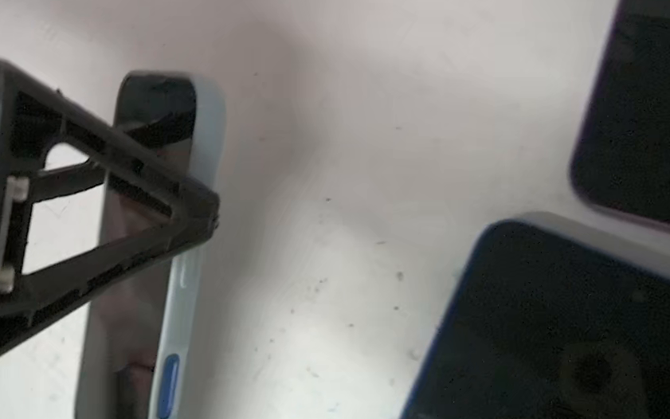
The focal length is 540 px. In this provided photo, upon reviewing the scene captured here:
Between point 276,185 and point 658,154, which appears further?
point 276,185

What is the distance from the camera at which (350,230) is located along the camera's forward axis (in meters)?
0.212

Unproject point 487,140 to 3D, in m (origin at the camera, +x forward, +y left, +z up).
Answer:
(0.202, -0.052, 0.024)

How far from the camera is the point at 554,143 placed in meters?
0.194

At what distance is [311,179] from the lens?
22.2cm

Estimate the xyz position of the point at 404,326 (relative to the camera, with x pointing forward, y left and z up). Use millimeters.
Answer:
(198, -22, -37)

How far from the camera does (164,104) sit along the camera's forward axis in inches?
6.99

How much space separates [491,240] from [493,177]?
0.078ft

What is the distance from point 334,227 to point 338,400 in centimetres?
5.8

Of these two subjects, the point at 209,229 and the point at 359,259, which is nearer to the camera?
the point at 209,229

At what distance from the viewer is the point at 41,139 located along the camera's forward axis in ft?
0.381

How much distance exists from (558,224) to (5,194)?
16.3 cm

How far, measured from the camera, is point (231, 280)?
22.4cm

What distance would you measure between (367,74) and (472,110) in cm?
4.4

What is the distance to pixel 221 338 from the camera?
0.221 metres

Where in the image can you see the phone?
[145,303]

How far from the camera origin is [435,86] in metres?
0.213
